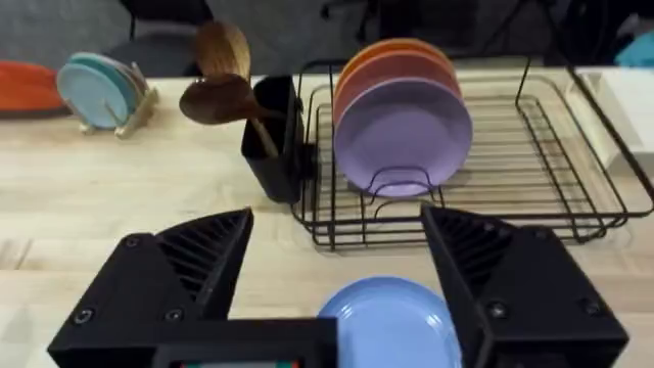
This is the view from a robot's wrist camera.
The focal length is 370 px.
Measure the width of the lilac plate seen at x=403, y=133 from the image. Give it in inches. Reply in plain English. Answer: Roughly 6.8in.
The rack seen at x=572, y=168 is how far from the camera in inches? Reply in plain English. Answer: Somewhere near 21.1in.
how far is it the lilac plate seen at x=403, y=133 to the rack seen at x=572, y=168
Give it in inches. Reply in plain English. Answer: The distance is about 10.2in.
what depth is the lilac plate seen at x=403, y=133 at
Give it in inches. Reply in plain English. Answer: Around 19.4in.
